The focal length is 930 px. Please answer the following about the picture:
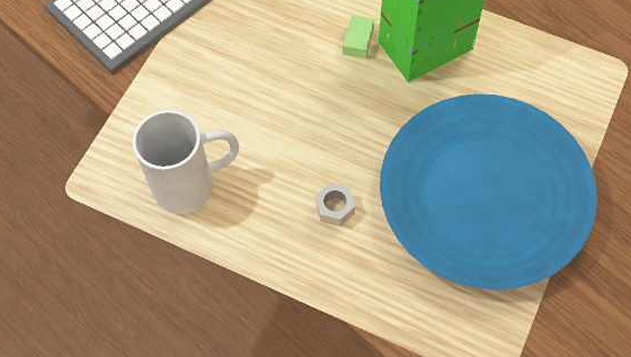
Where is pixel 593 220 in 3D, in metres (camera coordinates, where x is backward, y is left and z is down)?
(-0.969, -0.292, 0.044)

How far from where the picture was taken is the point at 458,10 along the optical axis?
0.994 metres

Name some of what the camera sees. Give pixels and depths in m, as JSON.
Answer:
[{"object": "nut", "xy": [338, 194], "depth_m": 1.001}, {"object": "plate", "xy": [488, 192], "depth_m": 1.008}, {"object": "block", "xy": [358, 36], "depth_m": 1.080}]

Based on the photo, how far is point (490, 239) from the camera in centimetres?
98.3

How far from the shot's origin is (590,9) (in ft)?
3.663

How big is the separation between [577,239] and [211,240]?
1.267ft

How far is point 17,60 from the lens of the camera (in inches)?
74.99

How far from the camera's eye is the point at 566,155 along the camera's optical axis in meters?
1.011

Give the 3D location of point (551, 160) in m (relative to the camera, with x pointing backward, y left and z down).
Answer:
(-1.016, -0.260, -0.020)

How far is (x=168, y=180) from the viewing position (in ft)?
3.061

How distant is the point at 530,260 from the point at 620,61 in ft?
0.942

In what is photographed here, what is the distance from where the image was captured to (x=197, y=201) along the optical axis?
99.4 centimetres

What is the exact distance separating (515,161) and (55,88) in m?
1.142

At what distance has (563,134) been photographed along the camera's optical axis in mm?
1016
